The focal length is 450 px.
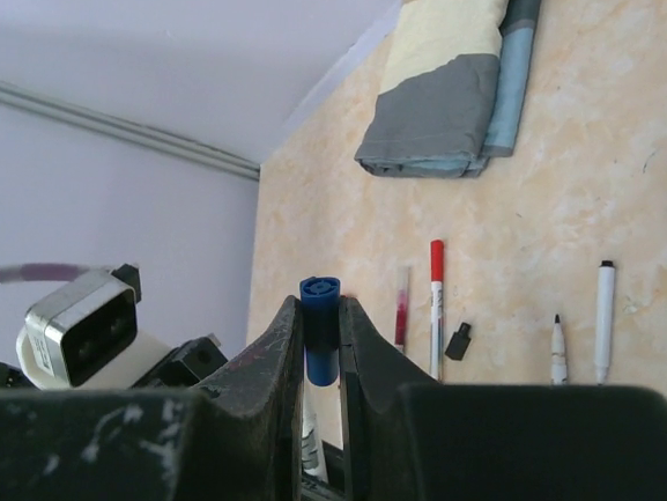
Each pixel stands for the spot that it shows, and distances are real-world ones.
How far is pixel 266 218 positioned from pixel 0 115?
0.49 m

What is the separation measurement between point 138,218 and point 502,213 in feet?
2.27

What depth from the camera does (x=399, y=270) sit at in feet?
1.64

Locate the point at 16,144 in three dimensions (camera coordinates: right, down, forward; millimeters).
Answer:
(-547, -184, 782)

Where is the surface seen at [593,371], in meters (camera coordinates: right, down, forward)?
(0.177, 0.083, 0.303)

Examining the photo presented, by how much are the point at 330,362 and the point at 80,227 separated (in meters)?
0.80

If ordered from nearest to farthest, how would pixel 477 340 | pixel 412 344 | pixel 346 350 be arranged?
pixel 346 350 → pixel 477 340 → pixel 412 344

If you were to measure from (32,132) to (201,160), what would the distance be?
0.977ft

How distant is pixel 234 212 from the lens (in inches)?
38.20

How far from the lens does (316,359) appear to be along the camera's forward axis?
0.14 meters

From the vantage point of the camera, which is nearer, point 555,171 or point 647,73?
point 647,73

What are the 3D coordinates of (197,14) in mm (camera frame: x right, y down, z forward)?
(-197, -341, 654)

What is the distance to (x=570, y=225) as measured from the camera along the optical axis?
0.34m

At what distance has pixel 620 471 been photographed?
31 mm

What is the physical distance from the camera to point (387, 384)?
0.278 feet

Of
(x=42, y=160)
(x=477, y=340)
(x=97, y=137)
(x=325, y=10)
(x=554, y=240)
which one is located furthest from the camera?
(x=97, y=137)

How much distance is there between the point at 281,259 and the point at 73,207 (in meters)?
0.38

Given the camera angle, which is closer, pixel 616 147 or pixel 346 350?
pixel 346 350

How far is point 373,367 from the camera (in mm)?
94

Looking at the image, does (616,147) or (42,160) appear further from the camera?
(42,160)

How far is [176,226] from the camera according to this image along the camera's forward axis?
0.89 meters

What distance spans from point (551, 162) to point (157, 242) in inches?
28.22

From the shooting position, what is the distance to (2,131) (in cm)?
77.6
